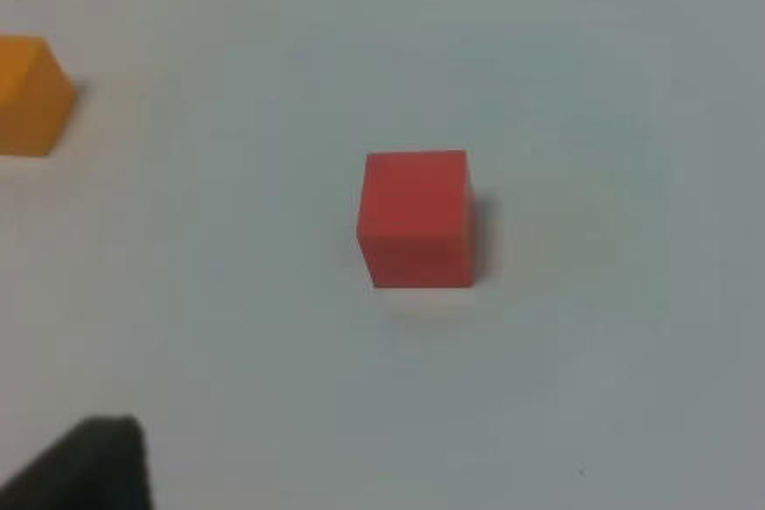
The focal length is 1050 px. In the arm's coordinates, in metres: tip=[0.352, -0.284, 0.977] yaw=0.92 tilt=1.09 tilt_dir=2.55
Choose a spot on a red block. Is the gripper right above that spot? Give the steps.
Red block: pixel (418, 205)
Where the gripper would land: below the image
Gap right in the image: about -0.034 m
Gap up in the image: about 0.197 m
Image right, in the arm's axes = (cos(yaw), sin(yaw)) = (cos(0.92), sin(0.92)) = (0.606, 0.796)
Image up, in the arm's axes = (-sin(yaw), cos(yaw)) = (-0.796, 0.606)
Move = gap right * image right + gap up * image up = -0.034 * (0.606, 0.796) + 0.197 * (-0.796, 0.606) = (-0.177, 0.092) m
New position = tip + move = (0.352, -0.284) + (-0.177, 0.092) = (0.175, -0.192) m
Distance to move = sqrt((-0.177)^2 + 0.092^2) = 0.199 m
Lined up (within 0.02 m)? 0.199 >= 0.02, so no
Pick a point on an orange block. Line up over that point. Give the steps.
Orange block: pixel (2, 91)
Where the gripper would land: below the image
Gap right in the image: about -0.220 m
Gap up in the image: about 0.280 m
Image right, in the arm's axes = (cos(yaw), sin(yaw)) = (cos(0.92), sin(0.92)) = (0.606, 0.796)
Image up, in the arm's axes = (-sin(yaw), cos(yaw)) = (-0.796, 0.606)
Move = gap right * image right + gap up * image up = -0.220 * (0.606, 0.796) + 0.280 * (-0.796, 0.606) = (-0.356, -0.005) m
New position = tip + move = (0.352, -0.284) + (-0.356, -0.005) = (-0.004, -0.289) m
Distance to move = sqrt((-0.356)^2 + (-0.005)^2) = 0.356 m
Lined up before the move (within 0.02 m)? 0.356 >= 0.02, so no
